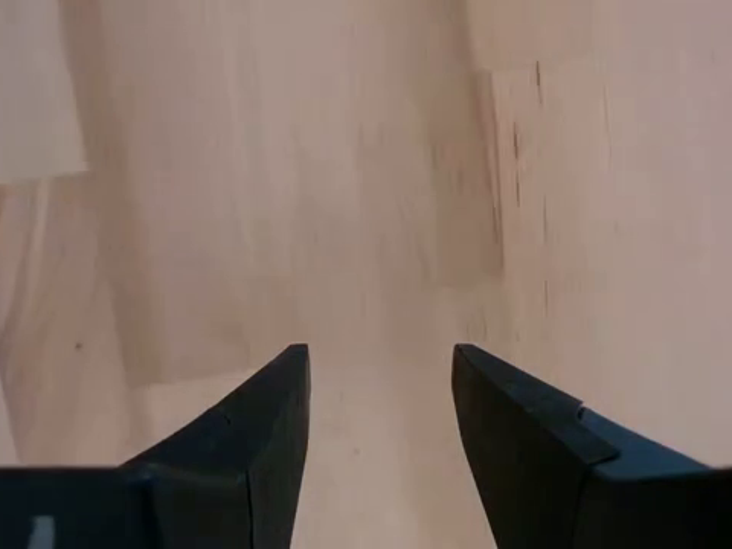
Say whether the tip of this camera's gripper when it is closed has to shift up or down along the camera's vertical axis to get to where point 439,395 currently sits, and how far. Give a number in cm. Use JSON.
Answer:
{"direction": "down", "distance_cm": 2.5}

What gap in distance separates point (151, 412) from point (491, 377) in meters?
0.137

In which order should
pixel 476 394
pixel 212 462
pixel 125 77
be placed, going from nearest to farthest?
pixel 212 462 → pixel 476 394 → pixel 125 77

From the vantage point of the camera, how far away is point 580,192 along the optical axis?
178mm

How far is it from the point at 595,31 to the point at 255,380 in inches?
6.60

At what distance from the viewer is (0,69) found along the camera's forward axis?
6.47 inches

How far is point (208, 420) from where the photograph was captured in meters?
0.069

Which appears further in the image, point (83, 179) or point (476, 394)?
point (83, 179)

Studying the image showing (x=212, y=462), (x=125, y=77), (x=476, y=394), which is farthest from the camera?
(x=125, y=77)

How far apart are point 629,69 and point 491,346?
0.354 ft

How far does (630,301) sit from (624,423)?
0.149 feet

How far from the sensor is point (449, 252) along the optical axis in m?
0.177

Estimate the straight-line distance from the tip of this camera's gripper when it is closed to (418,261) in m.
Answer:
0.072

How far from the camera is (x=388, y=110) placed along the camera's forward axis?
0.564 feet

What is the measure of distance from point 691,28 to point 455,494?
0.607 feet

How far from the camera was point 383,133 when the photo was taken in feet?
0.566

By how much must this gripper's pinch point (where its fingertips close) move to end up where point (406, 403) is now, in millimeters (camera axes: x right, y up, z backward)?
(9, -28, -71)

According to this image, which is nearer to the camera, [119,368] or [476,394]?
[476,394]

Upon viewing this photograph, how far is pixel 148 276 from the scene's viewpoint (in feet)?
0.565

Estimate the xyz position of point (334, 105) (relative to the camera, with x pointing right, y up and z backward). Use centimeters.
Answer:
(-1.1, 5.8, -17.1)

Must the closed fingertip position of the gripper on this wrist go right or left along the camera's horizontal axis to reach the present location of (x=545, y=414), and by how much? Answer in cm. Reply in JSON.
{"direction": "right", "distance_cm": 2.1}

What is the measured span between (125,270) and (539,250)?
5.79 inches

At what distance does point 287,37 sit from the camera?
0.553ft

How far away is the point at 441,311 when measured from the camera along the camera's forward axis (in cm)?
17.8

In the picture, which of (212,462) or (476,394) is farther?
(476,394)

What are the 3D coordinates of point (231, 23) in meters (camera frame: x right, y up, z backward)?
(-0.046, 0.086, -0.167)

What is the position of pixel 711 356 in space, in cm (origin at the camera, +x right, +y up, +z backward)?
(12.6, -3.0, -18.5)
